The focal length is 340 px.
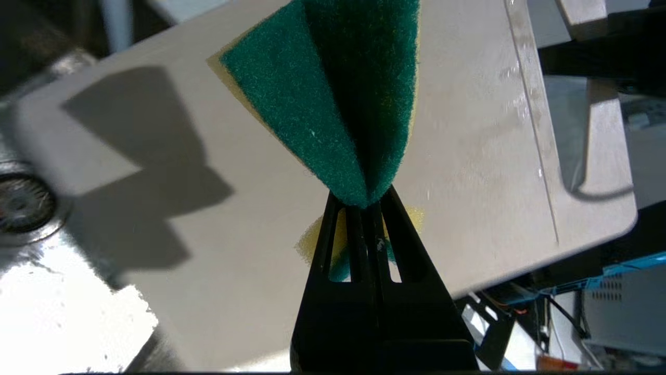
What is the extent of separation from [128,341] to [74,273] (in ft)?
0.429

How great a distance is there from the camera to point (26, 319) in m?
0.454

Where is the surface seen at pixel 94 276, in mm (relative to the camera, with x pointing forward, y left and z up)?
(506, 356, -127)

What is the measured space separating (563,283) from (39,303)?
2.511 feet

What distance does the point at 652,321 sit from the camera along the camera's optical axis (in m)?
0.954

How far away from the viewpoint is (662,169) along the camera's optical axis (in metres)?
0.854

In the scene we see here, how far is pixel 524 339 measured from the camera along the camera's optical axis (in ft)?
2.827

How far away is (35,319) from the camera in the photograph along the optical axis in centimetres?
46.0

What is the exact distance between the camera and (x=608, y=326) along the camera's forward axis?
1.009 meters

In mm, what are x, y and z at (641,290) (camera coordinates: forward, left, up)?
(1012, -938, -297)

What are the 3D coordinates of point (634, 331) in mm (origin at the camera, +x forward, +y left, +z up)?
(966, -872, -400)

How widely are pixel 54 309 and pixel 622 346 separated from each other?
134.3 cm

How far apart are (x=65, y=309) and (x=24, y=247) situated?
4.05 inches

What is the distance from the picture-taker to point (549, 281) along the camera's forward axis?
531mm

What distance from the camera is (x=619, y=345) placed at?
3.173 feet

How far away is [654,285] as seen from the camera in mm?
999
